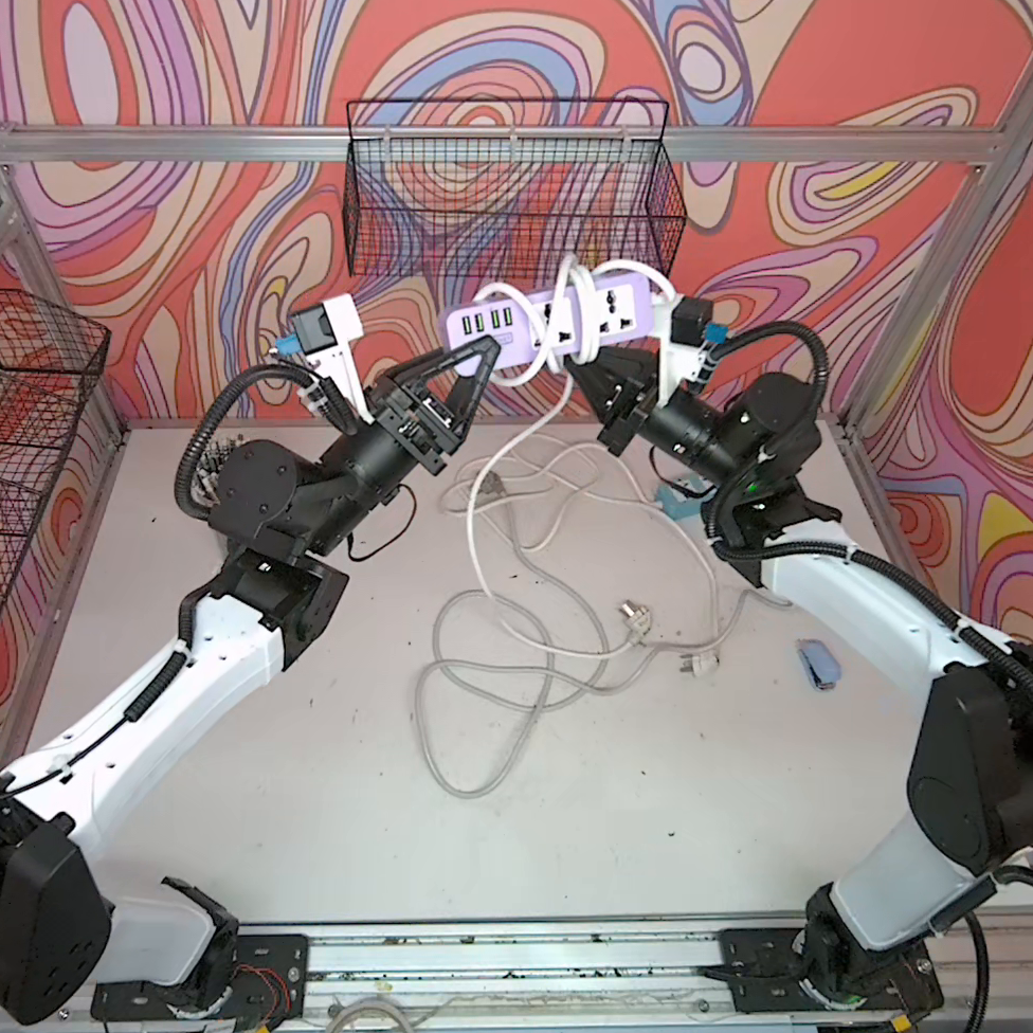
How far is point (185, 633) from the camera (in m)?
0.508
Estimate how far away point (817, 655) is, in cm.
94.3
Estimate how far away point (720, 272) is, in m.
1.080
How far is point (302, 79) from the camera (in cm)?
88.2
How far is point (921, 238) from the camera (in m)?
1.030
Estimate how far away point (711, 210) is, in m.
0.999
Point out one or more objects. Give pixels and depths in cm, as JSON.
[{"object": "black power strip", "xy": [539, 610], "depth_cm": 101.2}, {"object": "small blue plug cover", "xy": [818, 664], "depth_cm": 93.4}]
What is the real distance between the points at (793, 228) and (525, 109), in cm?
39.6
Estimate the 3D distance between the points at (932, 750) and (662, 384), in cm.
33.2
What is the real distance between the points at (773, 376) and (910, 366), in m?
0.665
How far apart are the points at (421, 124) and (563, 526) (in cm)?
54.0
